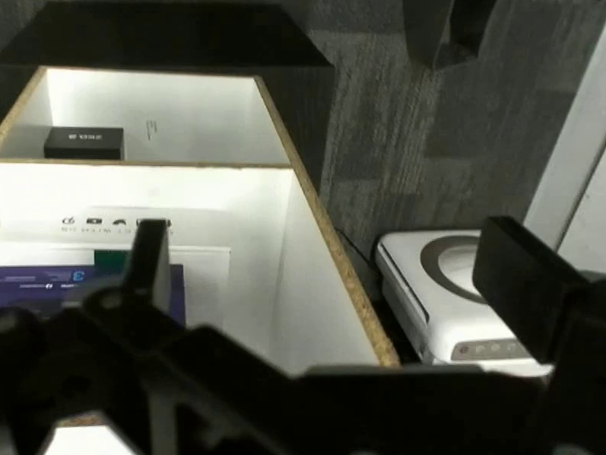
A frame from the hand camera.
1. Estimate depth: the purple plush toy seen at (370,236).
I don't see the purple plush toy anywhere in the frame.
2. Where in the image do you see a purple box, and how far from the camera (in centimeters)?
(26,294), 39.6 cm
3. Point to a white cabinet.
(262,219)
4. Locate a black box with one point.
(83,144)
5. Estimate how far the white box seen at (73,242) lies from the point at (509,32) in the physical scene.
101.4 cm.
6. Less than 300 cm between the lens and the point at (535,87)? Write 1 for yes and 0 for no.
1
